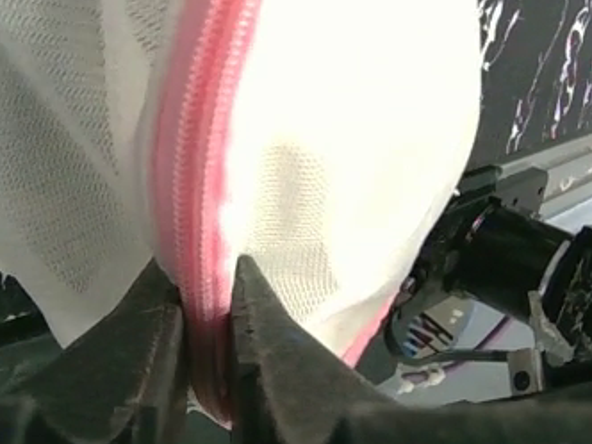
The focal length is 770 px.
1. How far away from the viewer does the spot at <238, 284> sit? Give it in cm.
Maybe 12.3 cm.
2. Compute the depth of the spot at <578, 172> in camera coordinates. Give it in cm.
It's 64.4 cm away.
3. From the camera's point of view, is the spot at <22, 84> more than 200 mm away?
No
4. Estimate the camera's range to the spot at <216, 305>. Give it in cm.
That's 11.6 cm.
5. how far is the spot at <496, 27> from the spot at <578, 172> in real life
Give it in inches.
I get 9.5 in.
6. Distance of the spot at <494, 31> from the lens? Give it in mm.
Somewhere near 441 mm.
